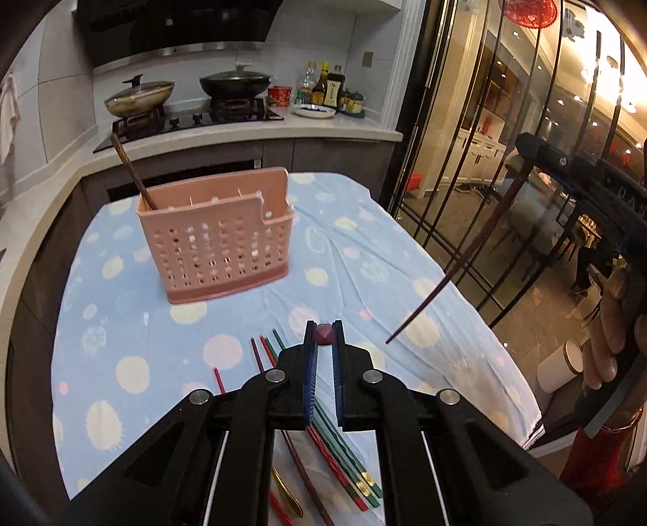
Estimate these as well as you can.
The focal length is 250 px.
Depth to the surface at <170, 80>, please.
a: 1623 mm
b: 799 mm
=> b
Compared with the surface at <170, 199>, is the surface at <340, 128> farther from the camera?
a: Yes
b: No
=> a
In terms of distance to the camera, which is greater: the surface at <330, 401> or the surface at <191, 85>?
a: the surface at <330, 401>
b: the surface at <191, 85>
=> b
Check: the surface at <401, 189> nearer than 2400 mm to camera?
a: Yes
b: No
=> a
Estimate the camera's range to the surface at <399, 198>.
a: 2623 mm
b: 1205 mm
=> b
Distance of the surface at <340, 128> relative to the surface at <170, 80>?
a: 362 mm
b: 574 mm
c: 911 mm
d: 1444 mm
=> c
Please give distance of the surface at <330, 401> from the surface at <399, 198>.
a: 1140 mm
b: 353 mm
c: 2048 mm
d: 635 mm
=> a
I'm wondering how far the surface at <191, 85> is from the surface at <401, 189>.
a: 1211 mm
b: 1927 mm
=> a
